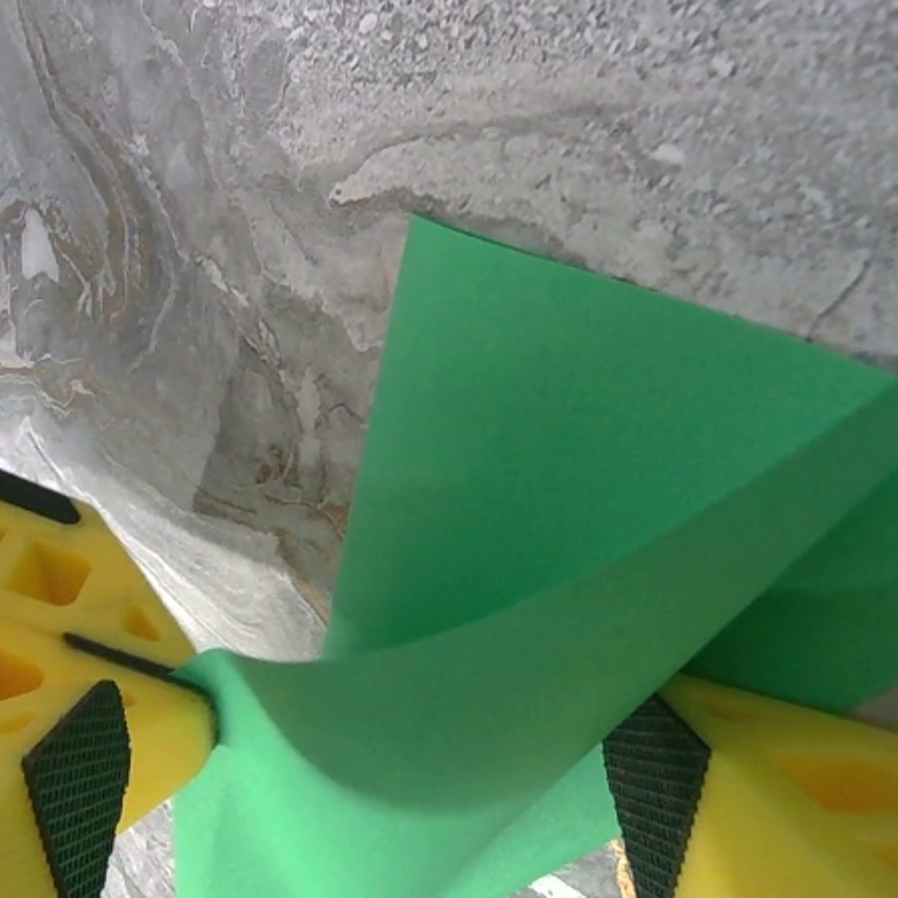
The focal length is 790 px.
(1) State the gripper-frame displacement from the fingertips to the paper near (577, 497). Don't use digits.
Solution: Twenty-five millimetres right, twenty-three millimetres up, eleven millimetres forward
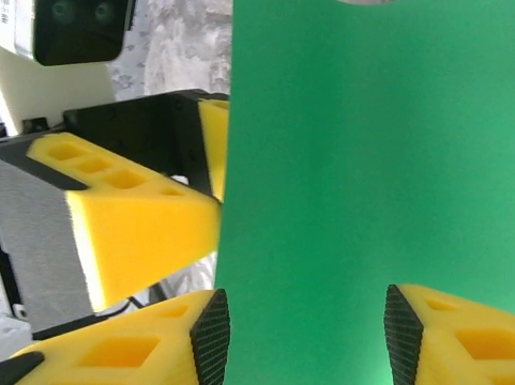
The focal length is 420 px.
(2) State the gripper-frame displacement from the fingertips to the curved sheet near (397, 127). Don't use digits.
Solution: Forty-two millimetres right, zero millimetres up, one hundred three millimetres forward
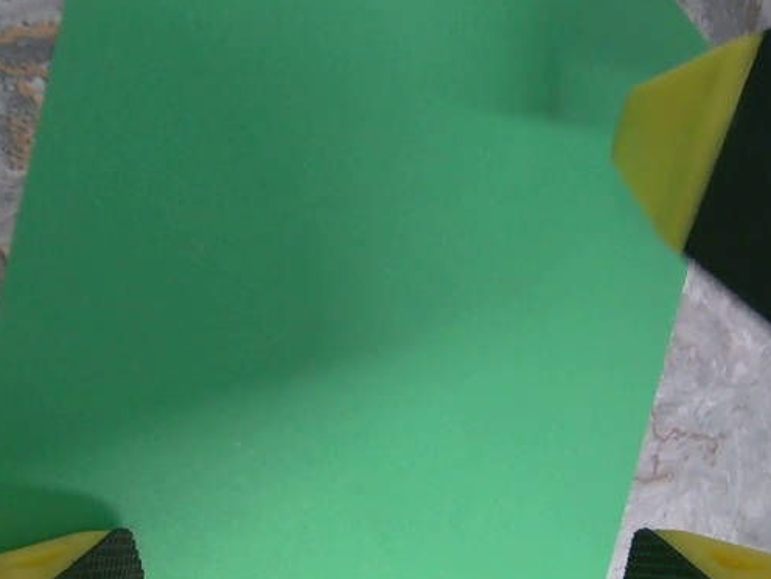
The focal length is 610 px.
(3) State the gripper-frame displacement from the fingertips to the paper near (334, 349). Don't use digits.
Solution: Nine millimetres left, twenty millimetres up, thirty-two millimetres forward
